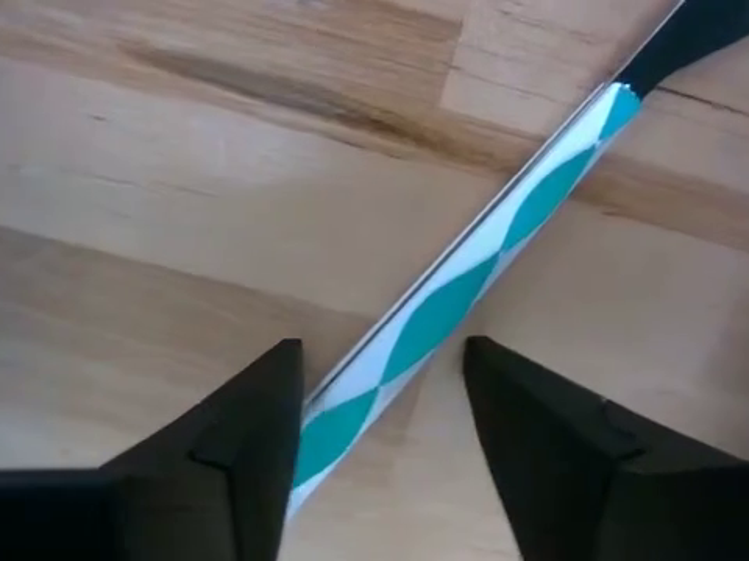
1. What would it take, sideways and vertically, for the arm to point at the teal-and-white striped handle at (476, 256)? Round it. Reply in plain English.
Adjust 1 cm right and 3 cm up.
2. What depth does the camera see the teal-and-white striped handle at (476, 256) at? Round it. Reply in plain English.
About 9 cm.
